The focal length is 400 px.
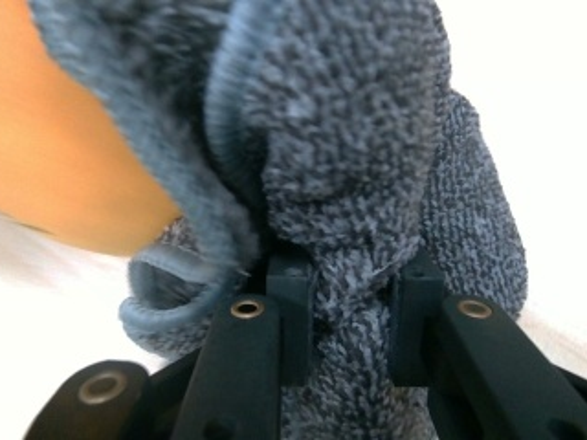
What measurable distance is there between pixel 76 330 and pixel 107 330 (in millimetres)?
11

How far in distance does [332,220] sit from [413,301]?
2.1 cm

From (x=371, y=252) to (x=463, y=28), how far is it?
0.13 m

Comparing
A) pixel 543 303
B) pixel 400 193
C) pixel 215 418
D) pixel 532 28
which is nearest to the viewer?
pixel 215 418

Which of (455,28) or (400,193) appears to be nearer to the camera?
(400,193)

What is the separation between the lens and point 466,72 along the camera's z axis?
0.15 m

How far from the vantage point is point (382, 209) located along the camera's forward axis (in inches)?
2.91

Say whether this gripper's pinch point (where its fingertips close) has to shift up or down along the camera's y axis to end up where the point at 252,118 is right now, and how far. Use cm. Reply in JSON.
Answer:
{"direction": "up", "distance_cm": 2.3}

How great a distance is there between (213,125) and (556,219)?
129 mm

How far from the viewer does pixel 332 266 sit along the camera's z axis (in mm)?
77

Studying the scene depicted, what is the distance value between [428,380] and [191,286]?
53mm

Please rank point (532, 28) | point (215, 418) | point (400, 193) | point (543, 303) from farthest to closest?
point (532, 28)
point (543, 303)
point (400, 193)
point (215, 418)

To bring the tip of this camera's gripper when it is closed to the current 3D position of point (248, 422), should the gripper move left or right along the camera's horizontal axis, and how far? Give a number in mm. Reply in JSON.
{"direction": "left", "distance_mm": 17}

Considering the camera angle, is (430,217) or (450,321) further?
(430,217)

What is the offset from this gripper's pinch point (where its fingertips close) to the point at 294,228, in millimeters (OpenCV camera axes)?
(-11, -5, -36)

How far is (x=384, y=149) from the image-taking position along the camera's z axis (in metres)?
0.07

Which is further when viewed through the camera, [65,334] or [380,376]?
[65,334]

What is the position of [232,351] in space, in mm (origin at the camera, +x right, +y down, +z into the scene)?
(-9, 20, 60)

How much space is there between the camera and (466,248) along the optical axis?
0.295 feet

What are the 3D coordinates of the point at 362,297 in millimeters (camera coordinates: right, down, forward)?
(14, 15, 78)

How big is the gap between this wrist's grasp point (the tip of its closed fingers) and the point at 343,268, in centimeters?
3.6

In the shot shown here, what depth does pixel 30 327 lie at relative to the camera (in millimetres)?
137

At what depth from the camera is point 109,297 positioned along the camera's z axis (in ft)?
0.45

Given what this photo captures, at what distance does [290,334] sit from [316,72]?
4.6 centimetres

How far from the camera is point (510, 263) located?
0.09 metres

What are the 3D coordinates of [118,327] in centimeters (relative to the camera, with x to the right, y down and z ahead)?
(-5.9, 3.6, 13.6)

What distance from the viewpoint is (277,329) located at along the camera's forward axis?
6.6 cm
